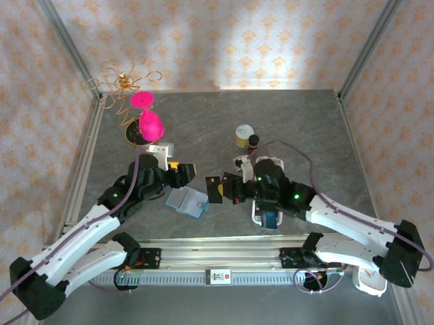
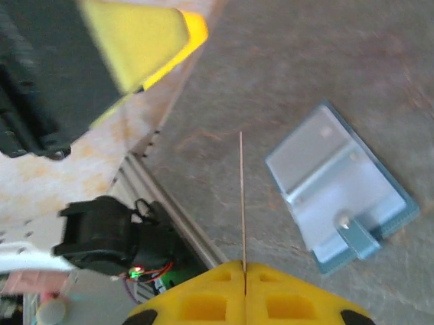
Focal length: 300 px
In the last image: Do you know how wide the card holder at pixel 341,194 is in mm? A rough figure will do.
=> 101 millimetres
